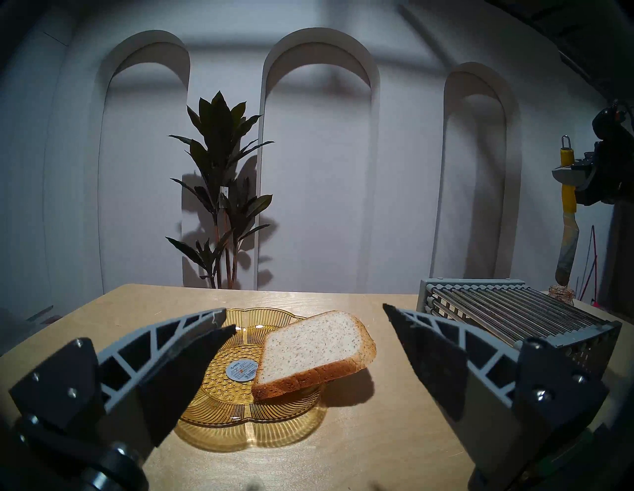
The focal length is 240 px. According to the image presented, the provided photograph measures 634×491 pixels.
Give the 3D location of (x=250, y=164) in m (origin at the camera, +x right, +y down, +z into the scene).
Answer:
(-0.399, -0.509, 1.522)

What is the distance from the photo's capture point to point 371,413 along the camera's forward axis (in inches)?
8.66

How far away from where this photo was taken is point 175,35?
134.9cm

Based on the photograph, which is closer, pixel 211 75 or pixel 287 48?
pixel 211 75

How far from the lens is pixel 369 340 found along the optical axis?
25.4 centimetres

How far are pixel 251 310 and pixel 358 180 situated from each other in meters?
1.595

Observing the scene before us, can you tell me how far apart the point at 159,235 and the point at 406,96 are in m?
2.029

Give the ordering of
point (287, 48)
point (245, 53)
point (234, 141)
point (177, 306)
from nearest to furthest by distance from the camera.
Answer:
point (177, 306), point (234, 141), point (245, 53), point (287, 48)

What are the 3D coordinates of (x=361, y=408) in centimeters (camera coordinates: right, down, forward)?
(5.0, 16.6, 22.7)

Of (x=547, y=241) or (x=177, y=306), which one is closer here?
(x=177, y=306)

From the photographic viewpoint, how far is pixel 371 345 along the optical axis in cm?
24.8

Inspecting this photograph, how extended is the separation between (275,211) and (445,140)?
1.466 meters

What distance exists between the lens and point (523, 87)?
5.257 ft

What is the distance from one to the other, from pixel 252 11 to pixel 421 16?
4.082 feet

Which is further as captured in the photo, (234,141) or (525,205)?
(525,205)

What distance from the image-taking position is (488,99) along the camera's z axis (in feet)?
5.849

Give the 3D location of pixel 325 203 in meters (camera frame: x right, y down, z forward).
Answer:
(0.101, -0.298, 1.798)

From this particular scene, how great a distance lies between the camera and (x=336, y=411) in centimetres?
22.2

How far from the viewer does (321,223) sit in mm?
1816

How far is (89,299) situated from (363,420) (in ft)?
7.396

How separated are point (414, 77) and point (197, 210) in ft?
5.757

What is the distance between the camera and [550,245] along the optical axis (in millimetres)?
1808

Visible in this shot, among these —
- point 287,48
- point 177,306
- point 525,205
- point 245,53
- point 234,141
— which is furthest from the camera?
point 525,205
